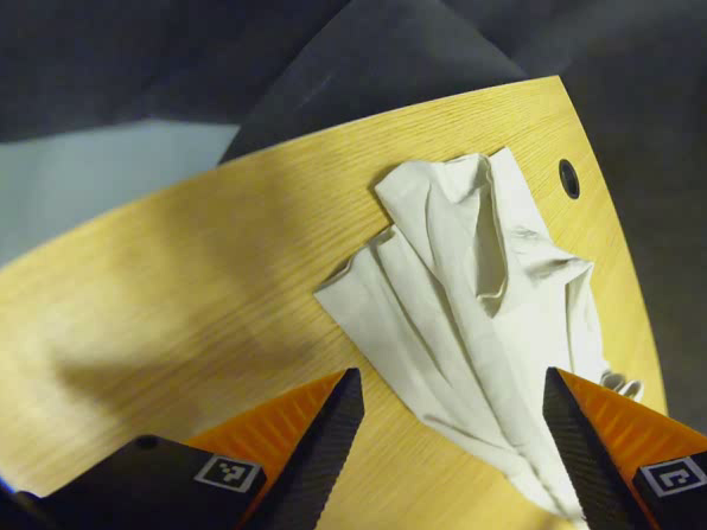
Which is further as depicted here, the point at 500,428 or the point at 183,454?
the point at 500,428

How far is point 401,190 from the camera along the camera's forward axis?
0.208 m

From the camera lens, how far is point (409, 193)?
21.0 cm

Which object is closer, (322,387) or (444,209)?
(322,387)

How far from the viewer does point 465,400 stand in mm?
217

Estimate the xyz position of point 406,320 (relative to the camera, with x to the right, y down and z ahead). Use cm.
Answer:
(2.8, 3.5, 20.6)

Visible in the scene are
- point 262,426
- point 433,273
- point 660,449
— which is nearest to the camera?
point 660,449

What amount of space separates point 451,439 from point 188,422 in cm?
16.2

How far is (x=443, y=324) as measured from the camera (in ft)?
0.693

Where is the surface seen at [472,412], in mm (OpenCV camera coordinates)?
(70, 109, 219)

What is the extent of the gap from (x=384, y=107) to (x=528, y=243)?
345mm

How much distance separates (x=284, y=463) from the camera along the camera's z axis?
87 mm

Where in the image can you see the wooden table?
(170, 313)

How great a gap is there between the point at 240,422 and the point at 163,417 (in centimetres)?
6.1

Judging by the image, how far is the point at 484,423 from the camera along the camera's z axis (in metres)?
0.222

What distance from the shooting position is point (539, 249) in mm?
285

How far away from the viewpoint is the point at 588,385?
110 millimetres

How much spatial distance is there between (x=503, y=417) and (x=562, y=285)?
0.468 ft
